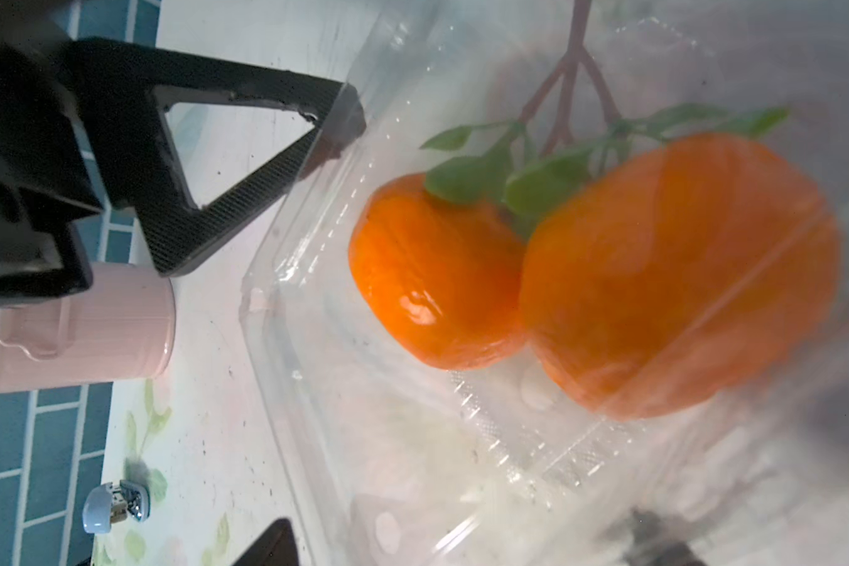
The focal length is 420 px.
Q: After exchanging the positions of the pink cup at x=96, y=336 and the orange at x=435, y=255, would the camera see the orange at x=435, y=255 as the more distant of the two?
a) yes b) no
A: a)
Q: To make the pink cup at x=96, y=336 as far from the camera as the orange at x=435, y=255, which way would the pink cup at x=96, y=336 need to move, toward the camera or away from the camera?
a) away from the camera b) toward the camera
A: b)
Q: Which edge should a side-to-side scan start from, left or right, if the pink cup at x=96, y=336 is meant to come after the orange at x=435, y=255?
a) left b) right
A: b)
Q: To drag the orange at x=435, y=255 away from the pink cup at x=96, y=336, should I pull it rightward in the picture?
a) no b) yes
A: b)
